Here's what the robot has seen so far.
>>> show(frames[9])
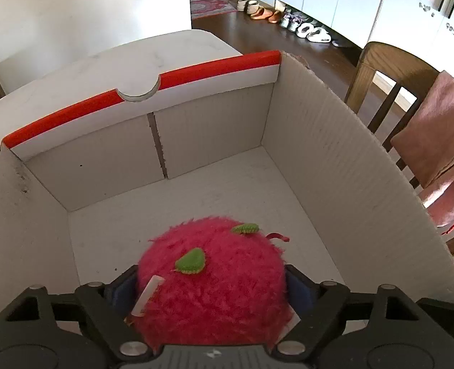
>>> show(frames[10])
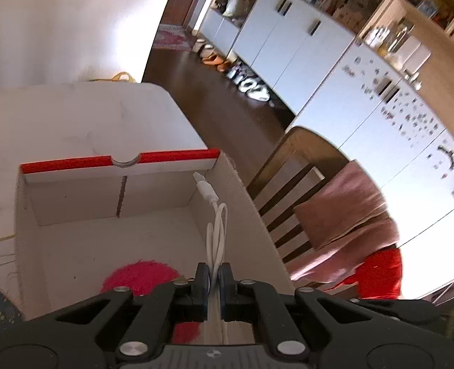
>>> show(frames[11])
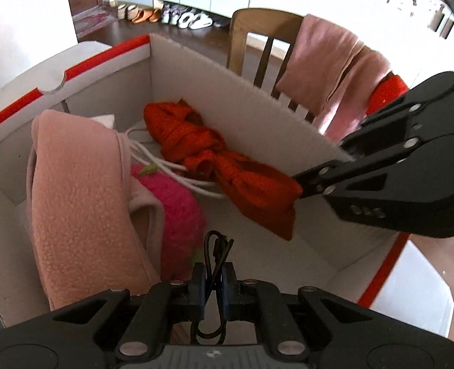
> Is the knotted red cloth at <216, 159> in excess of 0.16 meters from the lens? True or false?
true
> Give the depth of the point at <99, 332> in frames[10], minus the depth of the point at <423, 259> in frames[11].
-0.183 meters
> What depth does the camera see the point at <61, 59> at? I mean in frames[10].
about 0.894 meters
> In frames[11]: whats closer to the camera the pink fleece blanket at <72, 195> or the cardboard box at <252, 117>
the pink fleece blanket
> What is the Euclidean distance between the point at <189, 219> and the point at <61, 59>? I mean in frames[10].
about 1.035 meters
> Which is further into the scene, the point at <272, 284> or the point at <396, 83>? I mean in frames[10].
the point at <396, 83>
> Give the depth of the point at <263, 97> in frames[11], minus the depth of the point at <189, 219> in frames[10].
-0.156 meters
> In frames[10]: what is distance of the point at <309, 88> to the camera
about 1.810 meters
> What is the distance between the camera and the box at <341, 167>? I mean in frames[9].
about 0.159 meters
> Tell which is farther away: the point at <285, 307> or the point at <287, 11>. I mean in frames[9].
the point at <287, 11>
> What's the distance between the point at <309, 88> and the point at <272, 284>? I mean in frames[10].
about 1.857 meters
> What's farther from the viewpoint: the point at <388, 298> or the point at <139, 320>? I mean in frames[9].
the point at <139, 320>
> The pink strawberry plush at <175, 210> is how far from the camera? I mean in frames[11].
about 0.171 meters
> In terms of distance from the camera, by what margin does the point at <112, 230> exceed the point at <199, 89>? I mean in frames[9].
about 0.039 meters
